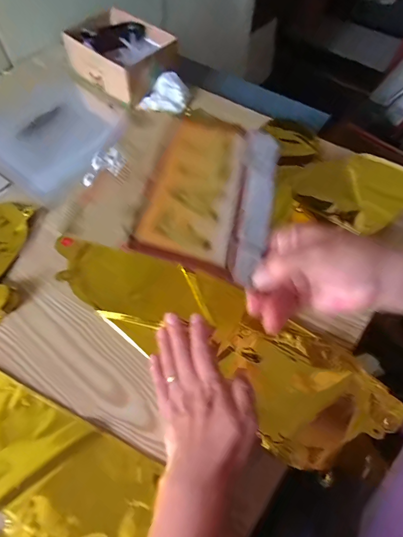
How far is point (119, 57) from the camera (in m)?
0.527
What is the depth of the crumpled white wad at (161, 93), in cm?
53.2
